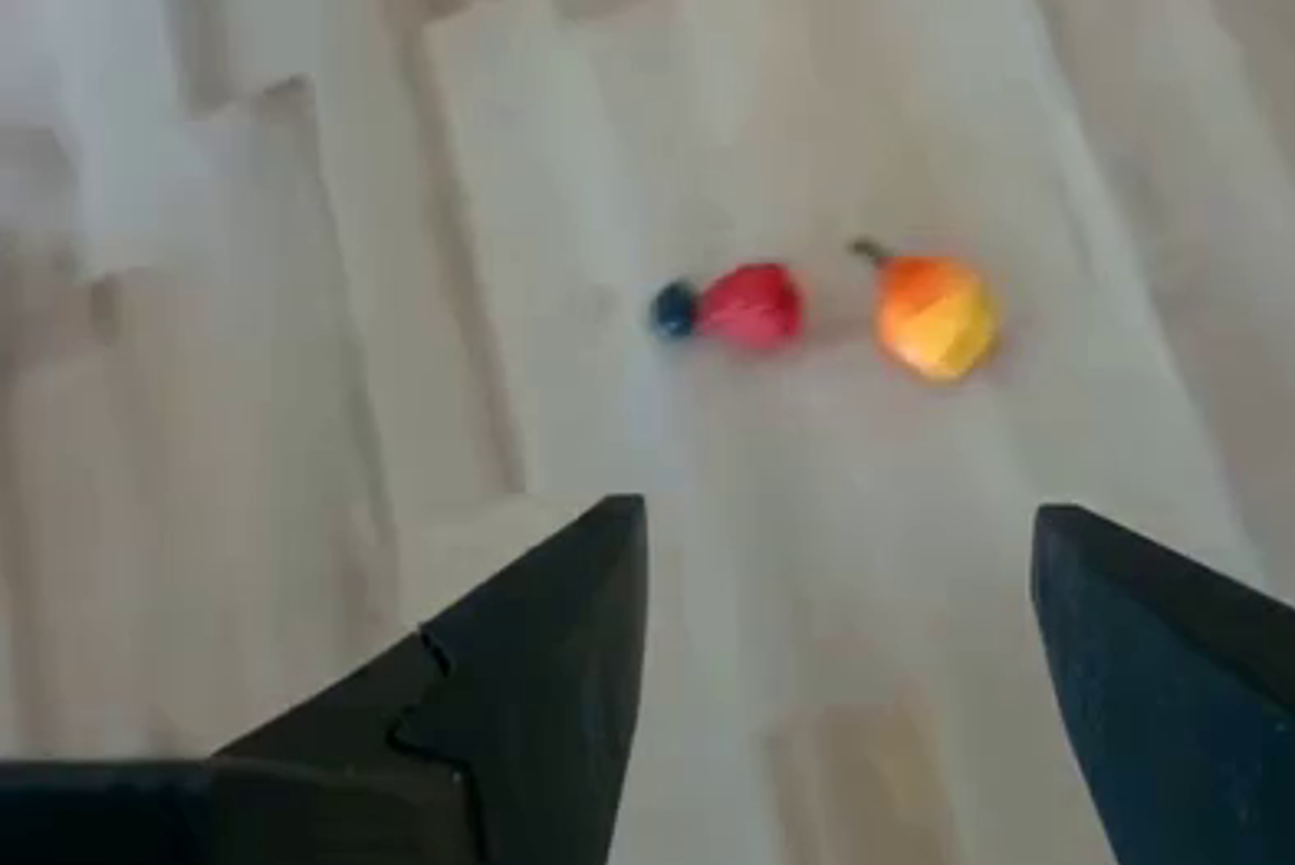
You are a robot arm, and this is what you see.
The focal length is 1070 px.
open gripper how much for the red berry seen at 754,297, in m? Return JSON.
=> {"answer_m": 0.026}
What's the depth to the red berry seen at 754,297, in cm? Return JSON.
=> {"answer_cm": 27.3}
